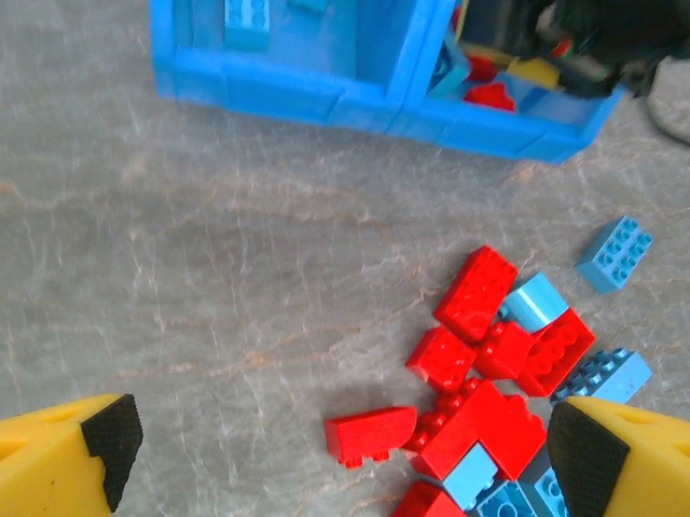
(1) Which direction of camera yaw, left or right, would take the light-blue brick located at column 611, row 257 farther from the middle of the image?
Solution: left
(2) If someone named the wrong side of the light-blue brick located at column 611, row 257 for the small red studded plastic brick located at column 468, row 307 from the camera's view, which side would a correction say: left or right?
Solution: left
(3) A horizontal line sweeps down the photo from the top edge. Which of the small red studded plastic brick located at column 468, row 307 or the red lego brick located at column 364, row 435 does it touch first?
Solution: the small red studded plastic brick
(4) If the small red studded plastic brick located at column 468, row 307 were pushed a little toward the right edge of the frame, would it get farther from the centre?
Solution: yes
